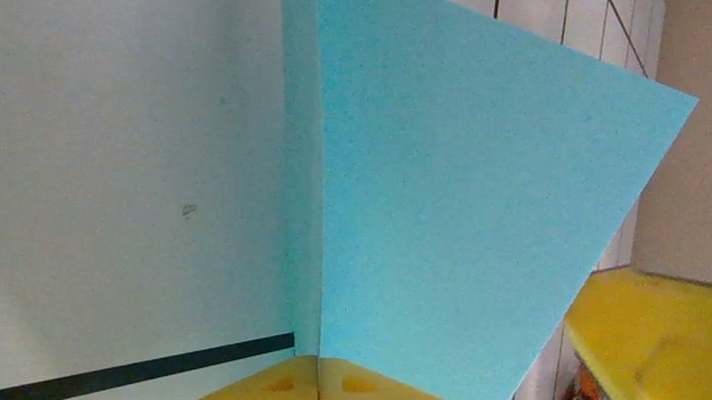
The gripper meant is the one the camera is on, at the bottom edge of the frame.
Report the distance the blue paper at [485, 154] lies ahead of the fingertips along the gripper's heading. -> It's 6.5 centimetres.
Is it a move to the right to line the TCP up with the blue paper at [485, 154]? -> yes
